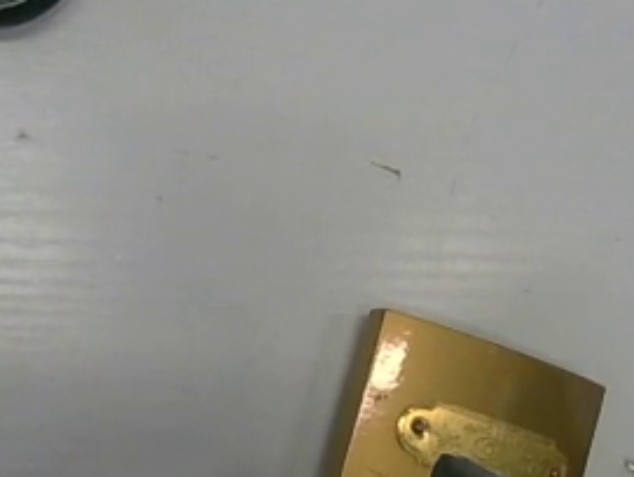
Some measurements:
Depth difference? point (574, 85) vs. point (239, 148).
[A] 0.02 metres
[B] 0.04 metres
-> [B] 0.04 metres
Determine whether the padlock seen at (466, 424) is located at a distance greater than 0.09 metres from the camera.
[A] No
[B] Yes
-> [B] Yes
What's the z-distance of point (99, 8) from the camera?
[A] 0.21 metres
[B] 0.45 metres
-> [A] 0.21 metres
Does point (136, 452) appear closer to the camera than point (426, 164) in this picture?
[A] No
[B] Yes
-> [B] Yes
The padlock seen at (466, 424) to point (239, 148), how far?
[A] 0.05 metres
[B] 0.25 metres
[C] 0.14 metres
[D] 0.08 metres
-> [D] 0.08 metres
How far away does point (347, 246) sit from the point where this was shot?
[A] 0.23 metres
[B] 0.34 metres
-> [A] 0.23 metres
What is the distance between point (347, 246) and point (136, 452), measured point to point?
[A] 0.13 metres
[B] 0.07 metres
-> [B] 0.07 metres
